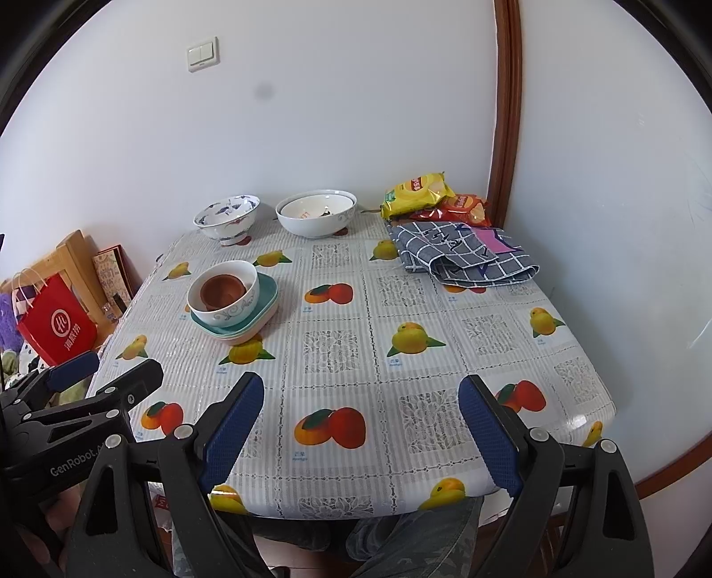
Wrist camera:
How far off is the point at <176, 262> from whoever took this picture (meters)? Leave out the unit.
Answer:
0.580
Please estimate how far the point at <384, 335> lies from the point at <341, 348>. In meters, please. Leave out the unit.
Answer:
0.066
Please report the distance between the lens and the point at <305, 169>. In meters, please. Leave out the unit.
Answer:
0.664
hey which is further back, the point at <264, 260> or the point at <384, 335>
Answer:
point at <264, 260>
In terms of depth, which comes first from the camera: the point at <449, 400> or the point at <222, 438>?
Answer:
point at <222, 438>
